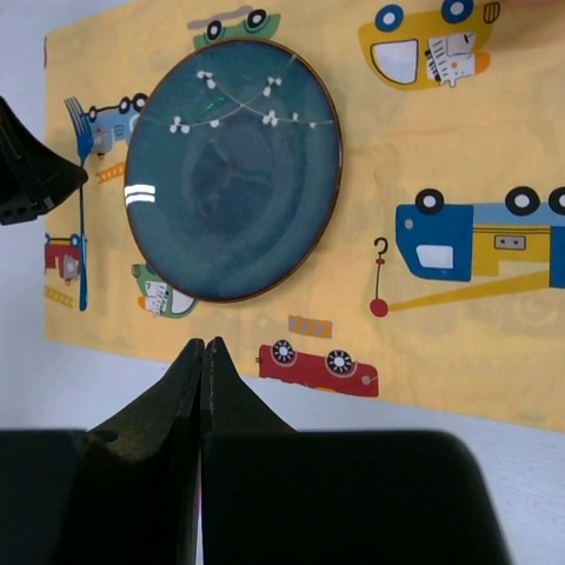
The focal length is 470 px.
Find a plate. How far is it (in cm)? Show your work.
Position in the image: (233, 171)
Opposite edges: (233, 39), (233, 300)
Apparent span = 300 - 39 = 261 px
Physical span ~ 21.0 cm
Depth = focal length * physical span / apparent span = 470 * 21.0 / 261 = 37.8 cm
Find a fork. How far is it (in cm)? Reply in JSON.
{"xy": [84, 135], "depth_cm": 51.5}
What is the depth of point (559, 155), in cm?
27.4
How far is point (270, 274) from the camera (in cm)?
36.3
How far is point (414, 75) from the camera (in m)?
0.317
